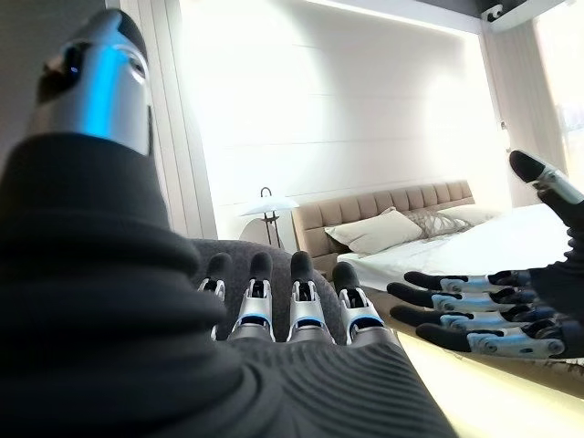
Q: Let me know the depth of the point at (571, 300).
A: It's about 16.6 cm away.
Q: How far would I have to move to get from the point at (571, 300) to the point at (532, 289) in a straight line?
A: Around 2.1 cm.
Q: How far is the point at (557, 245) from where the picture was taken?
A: Maybe 99.0 cm.
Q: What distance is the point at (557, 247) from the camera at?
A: I'd estimate 96.7 cm.
